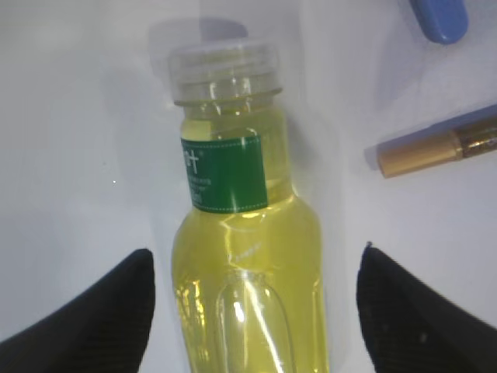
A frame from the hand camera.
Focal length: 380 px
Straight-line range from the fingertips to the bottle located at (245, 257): 1.4 cm.
